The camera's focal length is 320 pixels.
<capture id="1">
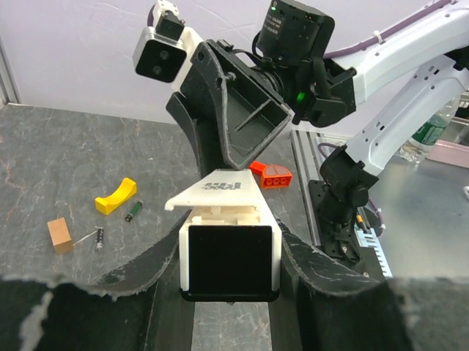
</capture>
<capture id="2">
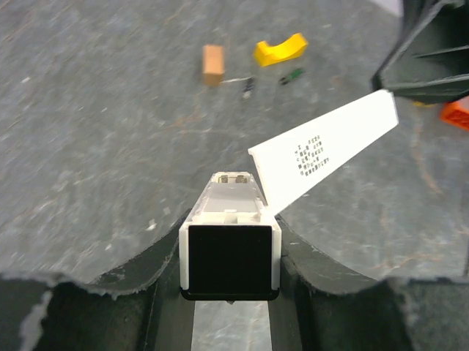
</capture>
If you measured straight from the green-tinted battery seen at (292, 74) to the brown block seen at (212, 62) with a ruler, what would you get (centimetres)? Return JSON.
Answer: {"answer_cm": 12.3}
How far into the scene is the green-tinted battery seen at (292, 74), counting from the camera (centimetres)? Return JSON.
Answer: {"answer_cm": 46.3}
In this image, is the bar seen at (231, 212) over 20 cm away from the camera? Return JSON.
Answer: {"answer": false}
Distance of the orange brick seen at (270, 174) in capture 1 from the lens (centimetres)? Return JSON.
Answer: {"answer_cm": 65.5}
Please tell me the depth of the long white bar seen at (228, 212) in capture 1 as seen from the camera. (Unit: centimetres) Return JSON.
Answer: {"answer_cm": 10.6}
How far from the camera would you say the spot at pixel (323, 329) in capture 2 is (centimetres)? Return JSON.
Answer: {"answer_cm": 5.6}
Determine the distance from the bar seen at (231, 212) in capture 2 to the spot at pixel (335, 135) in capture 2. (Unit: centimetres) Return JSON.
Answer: {"answer_cm": 8.3}
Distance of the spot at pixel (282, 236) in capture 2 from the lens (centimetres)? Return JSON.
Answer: {"answer_cm": 10.6}
